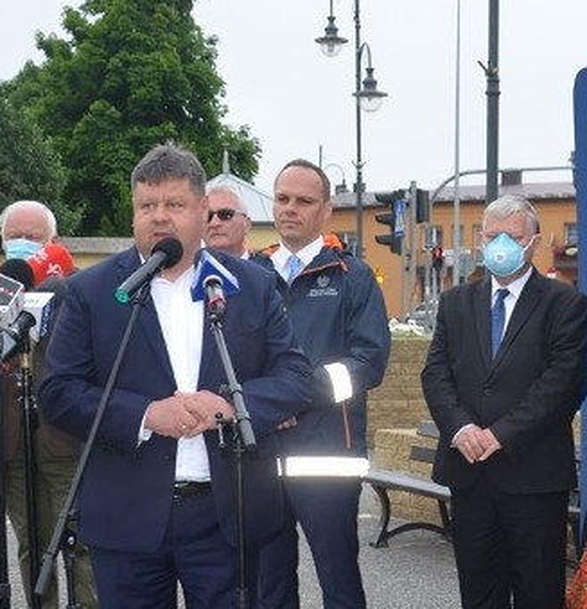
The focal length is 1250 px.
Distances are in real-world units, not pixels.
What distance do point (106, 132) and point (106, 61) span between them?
8.27 ft

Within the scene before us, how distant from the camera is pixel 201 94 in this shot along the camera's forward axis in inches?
1753

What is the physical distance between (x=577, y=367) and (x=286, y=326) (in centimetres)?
152

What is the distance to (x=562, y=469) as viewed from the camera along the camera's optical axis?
199 inches

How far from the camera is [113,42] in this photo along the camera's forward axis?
43433 mm

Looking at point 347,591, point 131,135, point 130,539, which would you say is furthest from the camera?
point 131,135

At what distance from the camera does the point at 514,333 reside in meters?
5.16

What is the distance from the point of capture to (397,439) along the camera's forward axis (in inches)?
377

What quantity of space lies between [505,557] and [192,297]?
2.03m

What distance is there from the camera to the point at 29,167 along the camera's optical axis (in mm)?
32707

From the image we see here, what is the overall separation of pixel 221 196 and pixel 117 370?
2.90m

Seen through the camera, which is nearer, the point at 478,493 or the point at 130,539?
the point at 130,539

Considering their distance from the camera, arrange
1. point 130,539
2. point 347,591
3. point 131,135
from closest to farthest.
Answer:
point 130,539, point 347,591, point 131,135

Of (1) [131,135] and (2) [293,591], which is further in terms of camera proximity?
(1) [131,135]

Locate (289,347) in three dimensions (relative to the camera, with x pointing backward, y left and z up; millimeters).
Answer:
(-4057, 12, -139)

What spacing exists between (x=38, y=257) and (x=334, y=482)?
1.61 m

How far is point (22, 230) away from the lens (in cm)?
555

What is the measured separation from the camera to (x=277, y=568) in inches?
200

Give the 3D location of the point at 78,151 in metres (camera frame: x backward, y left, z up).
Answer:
(-42.54, 7.28, 5.15)

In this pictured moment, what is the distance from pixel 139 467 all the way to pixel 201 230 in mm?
757

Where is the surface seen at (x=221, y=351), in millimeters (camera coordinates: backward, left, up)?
(-3011, 173, -112)

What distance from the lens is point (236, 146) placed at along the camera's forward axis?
45.7 m

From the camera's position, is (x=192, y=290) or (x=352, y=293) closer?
(x=192, y=290)
